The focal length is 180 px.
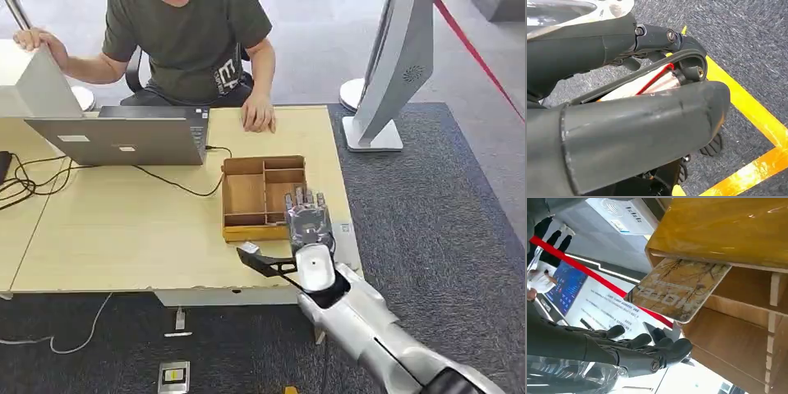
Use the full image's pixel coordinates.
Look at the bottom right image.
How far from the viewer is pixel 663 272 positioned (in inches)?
5.08

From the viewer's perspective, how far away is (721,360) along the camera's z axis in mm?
222

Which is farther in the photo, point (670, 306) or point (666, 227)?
point (666, 227)

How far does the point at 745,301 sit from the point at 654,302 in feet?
0.198

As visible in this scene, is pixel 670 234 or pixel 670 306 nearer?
pixel 670 306

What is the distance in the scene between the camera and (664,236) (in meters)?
0.150

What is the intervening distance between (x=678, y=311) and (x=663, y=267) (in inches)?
1.93

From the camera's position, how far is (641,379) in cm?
337.5

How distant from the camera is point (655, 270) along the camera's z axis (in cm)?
13.5

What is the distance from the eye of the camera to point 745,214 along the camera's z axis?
0.371 feet

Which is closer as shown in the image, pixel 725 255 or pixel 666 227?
pixel 725 255

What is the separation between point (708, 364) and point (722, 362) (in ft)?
0.059

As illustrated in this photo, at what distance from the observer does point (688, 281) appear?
0.111 m

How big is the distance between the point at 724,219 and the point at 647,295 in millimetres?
72

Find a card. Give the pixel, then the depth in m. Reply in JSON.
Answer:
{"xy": [679, 289], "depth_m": 0.108}

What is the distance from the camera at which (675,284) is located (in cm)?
11.3

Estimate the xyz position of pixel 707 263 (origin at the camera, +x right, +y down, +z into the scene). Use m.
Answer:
(0.033, -0.021, 0.118)

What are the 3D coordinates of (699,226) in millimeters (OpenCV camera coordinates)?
(31, -51, 133)
